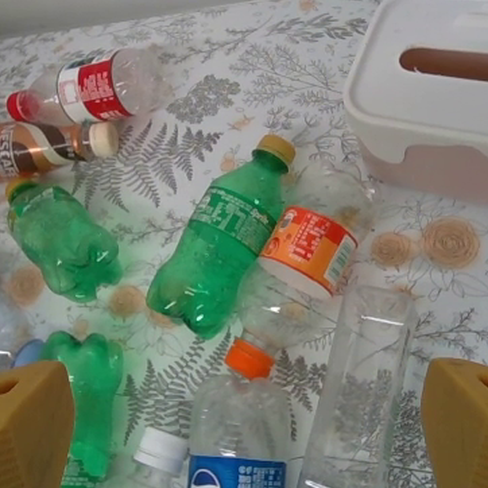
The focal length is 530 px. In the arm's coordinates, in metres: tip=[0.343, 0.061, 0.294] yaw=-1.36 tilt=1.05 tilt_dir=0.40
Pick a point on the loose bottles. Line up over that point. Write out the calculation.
Loose bottles: pixel (216, 241)
Going straight down, the gripper lands at: (382, 478)
Offset right in the image ≈ -0.090 m
Offset up in the image ≈ 0.147 m
Image right, in the arm's axes = (cos(yaw), sin(yaw)) = (cos(-1.36), sin(-1.36)) = (0.209, -0.978)
Image up, in the arm's axes = (-sin(yaw), cos(yaw)) = (0.978, 0.209)
Move = offset right * image right + offset up * image up = -0.090 * (0.209, -0.978) + 0.147 * (0.978, 0.209) = (0.125, 0.119) m
New position = tip + move = (0.343, 0.061) + (0.125, 0.119) = (0.468, 0.180) m
Distance to move = sqrt(0.125^2 + 0.119^2) = 0.173 m
Lined up before moving (within 0.02 m)? 0.173 >= 0.02, so no
